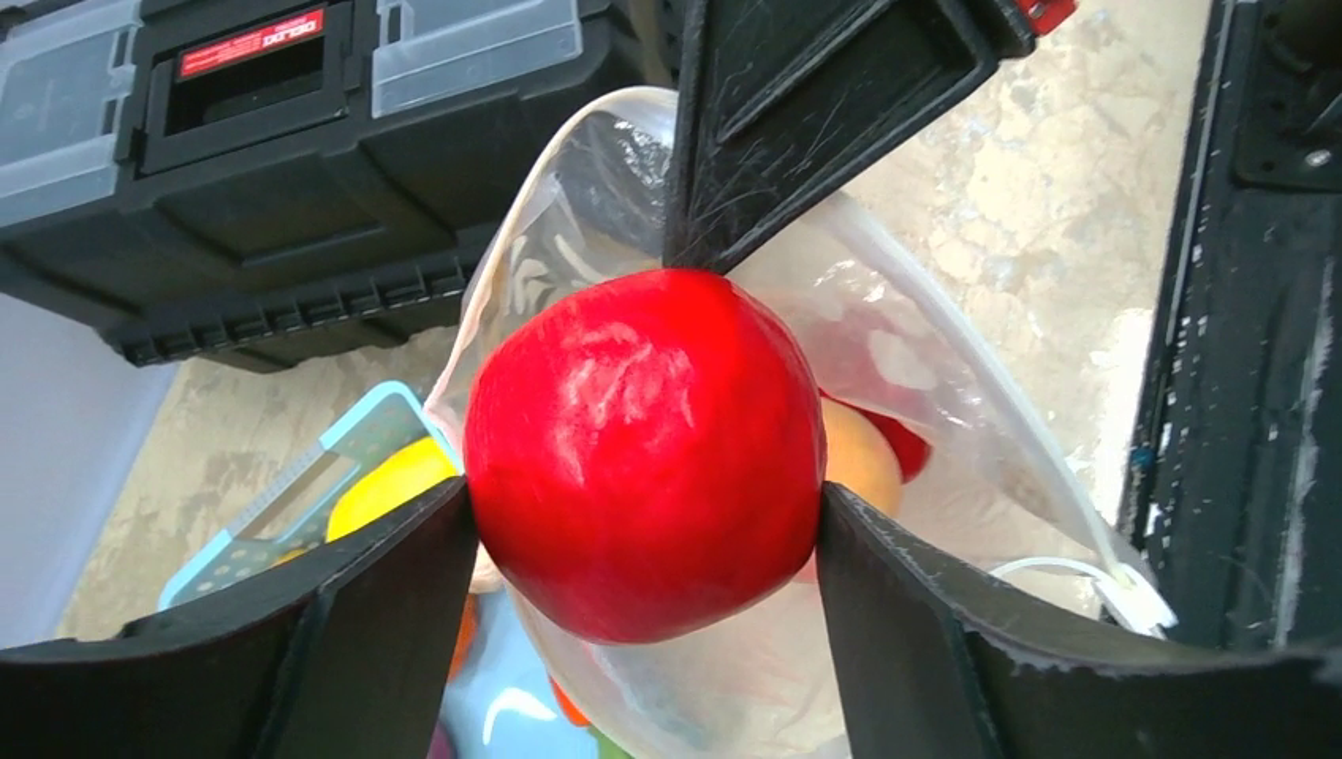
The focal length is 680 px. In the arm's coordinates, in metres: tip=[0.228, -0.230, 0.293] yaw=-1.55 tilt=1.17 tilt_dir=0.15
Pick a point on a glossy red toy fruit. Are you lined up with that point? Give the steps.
Glossy red toy fruit: at (644, 441)
Going straight down, the gripper lands at: (646, 495)
Offset right in the picture ≈ 0.012 m
Offset up in the picture ≈ 0.004 m
Picture right, in the arm's axes = (cos(yaw), sin(yaw)) = (cos(-1.55), sin(-1.55)) = (0.021, -1.000)
Picture up, in the arm's axes = (-sin(yaw), cos(yaw)) = (1.000, 0.021)
Move = offset right · picture right + offset up · picture up = 0.012 · (0.021, -1.000) + 0.004 · (1.000, 0.021) = (0.004, -0.012) m
New position = tip + move = (0.228, -0.230) + (0.004, -0.012) = (0.232, -0.242) m
Distance to move = √(0.004² + (-0.012)²) = 0.013 m
Lined up (within 0.02 m)? 0.013 < 0.02, so yes
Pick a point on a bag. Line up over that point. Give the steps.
Bag: at (724, 691)
Going straight down, the gripper lands at: (646, 495)
Offset right in the picture ≈ -0.049 m, after correcting for the viewing angle (in raw pixels, the point is right of the landing spot)
Offset up in the picture ≈ -0.071 m
Picture right, in the arm's axes = (cos(yaw), sin(yaw)) = (cos(-1.55), sin(-1.55)) = (0.021, -1.000)
Picture up, in the arm's axes = (-sin(yaw), cos(yaw)) = (1.000, 0.021)
Move = offset right · picture right + offset up · picture up = -0.049 · (0.021, -1.000) + (-0.071) · (1.000, 0.021) = (-0.072, 0.048) m
New position = tip + move = (0.228, -0.230) + (-0.072, 0.048) = (0.156, -0.182) m
Distance to move = √((-0.072)² + 0.048²) = 0.087 m
Lined up to begin with (within 0.02 m)? 0.087 ≥ 0.02, so no
